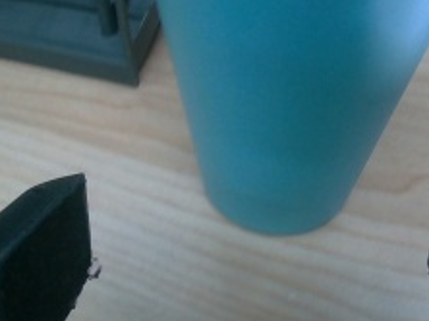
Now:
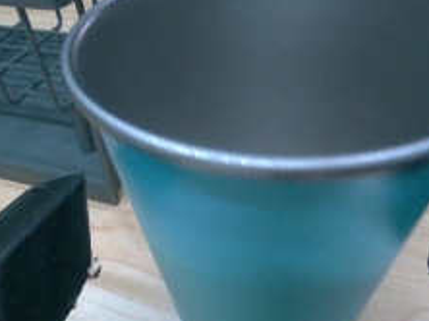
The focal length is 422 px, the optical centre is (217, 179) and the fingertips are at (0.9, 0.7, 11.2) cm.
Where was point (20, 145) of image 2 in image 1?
[43, 29]
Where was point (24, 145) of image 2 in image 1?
[46, 29]
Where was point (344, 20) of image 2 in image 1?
out of view
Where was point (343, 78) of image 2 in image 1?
out of view
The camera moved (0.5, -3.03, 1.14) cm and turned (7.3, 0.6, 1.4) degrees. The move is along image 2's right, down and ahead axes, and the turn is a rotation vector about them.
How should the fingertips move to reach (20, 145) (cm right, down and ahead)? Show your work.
Same point in image 1: (43, 29)
Lens distortion: small
Corrected for the turn = (43, 29) rotated by (-7.3, -0.6, -1.4) degrees = (41, 91)
Shift in y = 91 − 145 = -54 px
Pixels from centre = 91 − 179 = -88 px
Depth = (focal length × move down − pixels from centre × move ahead) ÷ shift = (422 × (-3.03) − (-88) × 1.14) ÷ (-54) = (-1278.66 − (-100.32)) ÷ (-54) = -1178.34 ÷ (-54) = 21.8 cm
Right of the camera = (x − centre x) × depth ÷ focal length = (20 − 217) × 21.8 ÷ 422 = -10.2 cm
Down from the camera = (y − centre y) × depth ÷ focal length = (145 − 179) × 21.8 ÷ 422 = -1.8 cm
From the fingertips = (right, down, depth) − fingertips = (-10.2, -1.8, 21.8) − (0.9, 0.7, 11.2) = (-11.1, -2.5, 10.6) cm
Would closing now pinch that exact spot? no
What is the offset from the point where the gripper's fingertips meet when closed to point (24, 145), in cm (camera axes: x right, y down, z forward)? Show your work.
Same point in image 1: (46, 29)
Lens distortion: small
Corrected for the turn = (46, 29) rotated by (-7.3, -0.6, -1.4) degrees = (44, 91)
Shift in y = 91 − 145 = -54 px
Pixels from centre = 91 − 179 = -88 px
Depth = (focal length × move down − pixels from centre × move ahead) ÷ shift = (422 × (-3.03) − (-88) × 1.14) ÷ (-54) = (-1278.66 − (-100.32)) ÷ (-54) = -1178.34 ÷ (-54) = 21.8 cm
Right of the camera = (x − centre x) × depth ÷ focal length = (24 − 217) × 21.8 ÷ 422 = -10.0 cm
Down from the camera = (y − centre y) × depth ÷ focal length = (145 − 179) × 21.8 ÷ 422 = -1.8 cm
From the fingertips = (right, down, depth) − fingertips = (-10.0, -1.8, 21.8) − (0.9, 0.7, 11.2) = (-10.9, -2.5, 10.6) cm
Would closing now pinch that exact spot? no
